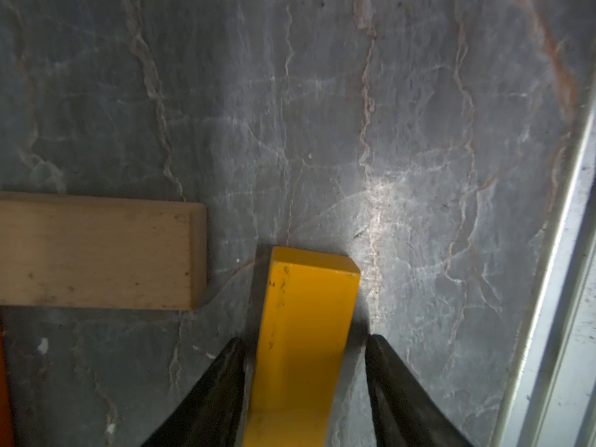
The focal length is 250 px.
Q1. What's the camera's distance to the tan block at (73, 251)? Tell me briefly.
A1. Depth: 76 millimeters.

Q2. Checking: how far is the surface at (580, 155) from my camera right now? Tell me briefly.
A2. Depth: 89 millimeters.

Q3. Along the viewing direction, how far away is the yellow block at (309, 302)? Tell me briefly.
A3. Around 79 millimeters.

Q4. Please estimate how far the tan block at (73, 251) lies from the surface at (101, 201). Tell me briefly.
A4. About 16 millimeters apart.

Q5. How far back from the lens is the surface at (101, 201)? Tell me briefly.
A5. Estimated at 78 millimeters.

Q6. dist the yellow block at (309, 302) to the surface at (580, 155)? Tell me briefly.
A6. About 113 millimeters.

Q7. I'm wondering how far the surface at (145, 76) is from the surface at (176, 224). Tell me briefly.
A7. Estimated: 46 millimeters.

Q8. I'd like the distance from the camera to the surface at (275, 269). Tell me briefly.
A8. Approximately 77 millimeters.

